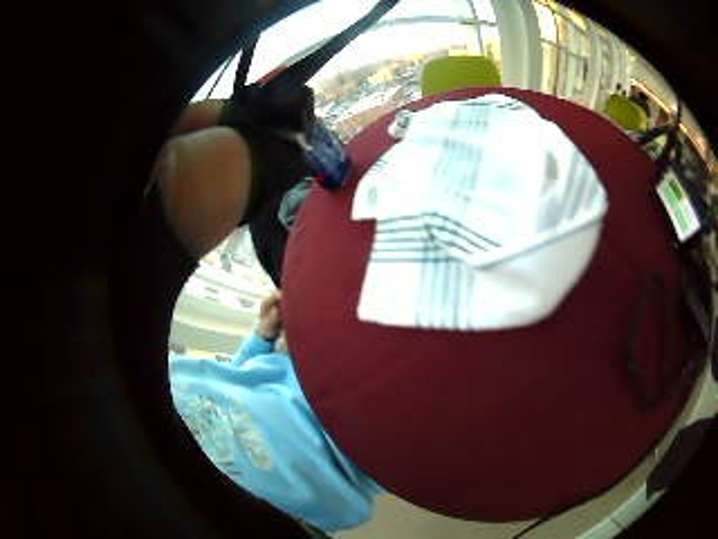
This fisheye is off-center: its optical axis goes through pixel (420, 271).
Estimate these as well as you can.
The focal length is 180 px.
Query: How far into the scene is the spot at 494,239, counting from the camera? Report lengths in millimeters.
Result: ~151 millimeters
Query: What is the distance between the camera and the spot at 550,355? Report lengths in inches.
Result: ~4.8 inches
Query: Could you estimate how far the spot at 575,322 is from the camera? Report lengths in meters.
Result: ~0.124 meters
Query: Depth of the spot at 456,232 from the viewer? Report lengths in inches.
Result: ~5.9 inches
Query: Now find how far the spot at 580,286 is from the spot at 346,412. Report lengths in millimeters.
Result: ~274 millimeters
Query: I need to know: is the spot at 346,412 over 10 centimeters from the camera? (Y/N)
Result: Y
